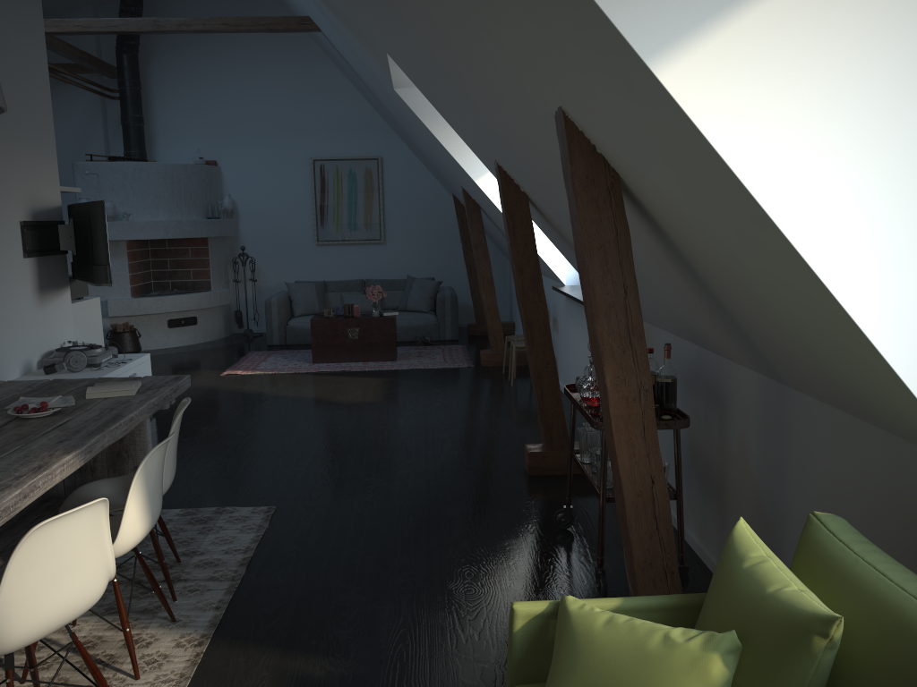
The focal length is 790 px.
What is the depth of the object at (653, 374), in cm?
344.4
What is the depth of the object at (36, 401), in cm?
344.0
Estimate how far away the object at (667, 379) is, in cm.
325.2
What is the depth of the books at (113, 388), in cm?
365.6
